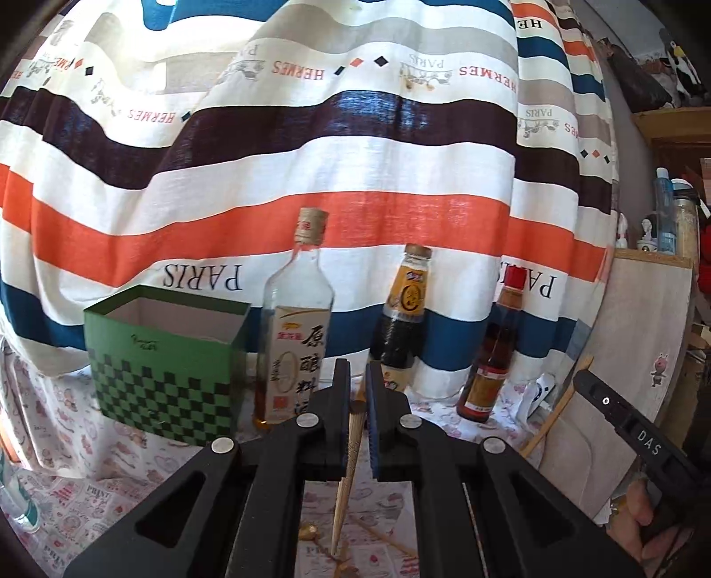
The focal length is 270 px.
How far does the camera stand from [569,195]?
11.79 inches

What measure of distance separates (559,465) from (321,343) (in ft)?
1.611

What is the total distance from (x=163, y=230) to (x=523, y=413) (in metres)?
0.607

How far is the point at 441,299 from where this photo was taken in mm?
312

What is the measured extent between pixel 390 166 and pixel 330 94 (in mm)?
119

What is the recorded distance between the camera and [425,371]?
321 mm

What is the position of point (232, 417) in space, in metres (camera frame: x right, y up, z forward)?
(-0.123, -0.122, 0.238)

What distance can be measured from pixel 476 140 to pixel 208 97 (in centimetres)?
29.8

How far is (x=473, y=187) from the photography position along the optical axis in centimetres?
26.8

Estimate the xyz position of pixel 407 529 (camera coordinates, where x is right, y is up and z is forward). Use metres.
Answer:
(0.073, -0.313, 0.263)

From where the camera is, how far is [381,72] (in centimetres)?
24.8

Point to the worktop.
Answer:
(89, 512)

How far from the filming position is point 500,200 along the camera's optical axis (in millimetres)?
267

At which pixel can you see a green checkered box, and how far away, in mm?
(166, 360), 201 mm

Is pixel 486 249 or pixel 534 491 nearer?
pixel 534 491

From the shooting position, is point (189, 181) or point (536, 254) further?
point (536, 254)

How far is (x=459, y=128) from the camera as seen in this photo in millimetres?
264

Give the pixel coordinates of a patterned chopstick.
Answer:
(353, 451)

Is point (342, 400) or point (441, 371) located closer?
point (342, 400)

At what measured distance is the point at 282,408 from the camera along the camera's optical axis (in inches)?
10.94
